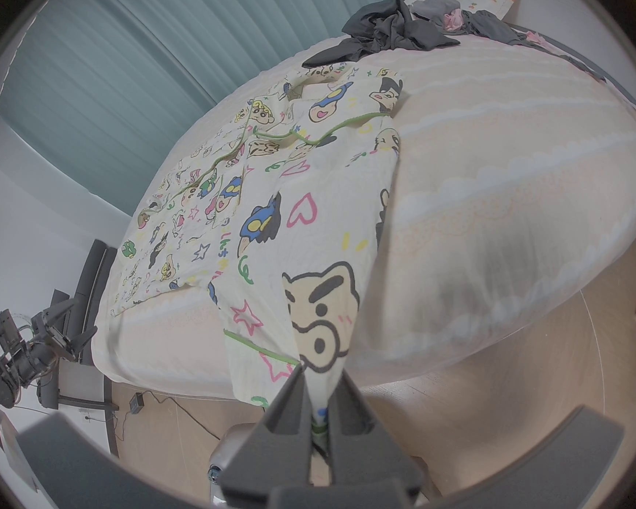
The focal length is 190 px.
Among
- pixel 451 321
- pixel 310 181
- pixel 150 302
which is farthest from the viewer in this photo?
pixel 150 302

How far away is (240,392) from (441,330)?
11.9 centimetres

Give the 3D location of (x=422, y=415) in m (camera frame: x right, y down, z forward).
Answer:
(0.262, 0.393, 0.339)

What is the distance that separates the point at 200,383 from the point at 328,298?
17.7 cm

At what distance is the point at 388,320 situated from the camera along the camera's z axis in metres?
0.094

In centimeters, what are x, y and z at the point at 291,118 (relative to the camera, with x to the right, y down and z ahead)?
(-3.5, -18.4, 22.3)

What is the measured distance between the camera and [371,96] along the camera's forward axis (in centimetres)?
14.3

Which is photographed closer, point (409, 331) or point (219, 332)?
point (409, 331)

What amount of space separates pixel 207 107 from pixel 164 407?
2073mm

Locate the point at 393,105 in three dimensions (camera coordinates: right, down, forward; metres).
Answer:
(0.074, -0.146, 0.150)

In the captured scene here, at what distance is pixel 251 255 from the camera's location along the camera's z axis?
0.123m

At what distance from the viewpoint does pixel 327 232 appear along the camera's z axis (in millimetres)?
89

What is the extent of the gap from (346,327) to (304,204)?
0.069 meters

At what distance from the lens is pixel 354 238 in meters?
0.084

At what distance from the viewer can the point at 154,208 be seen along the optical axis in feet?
1.123

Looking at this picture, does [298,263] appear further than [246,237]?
No

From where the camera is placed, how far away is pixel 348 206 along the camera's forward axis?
95 millimetres

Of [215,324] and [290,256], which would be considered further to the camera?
[215,324]

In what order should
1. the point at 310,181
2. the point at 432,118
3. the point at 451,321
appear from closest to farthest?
the point at 451,321 → the point at 310,181 → the point at 432,118

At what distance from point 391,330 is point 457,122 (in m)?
0.175

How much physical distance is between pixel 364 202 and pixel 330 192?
0.80 inches

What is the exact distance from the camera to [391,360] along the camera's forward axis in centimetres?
9.5

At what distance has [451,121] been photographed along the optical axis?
12.2 cm
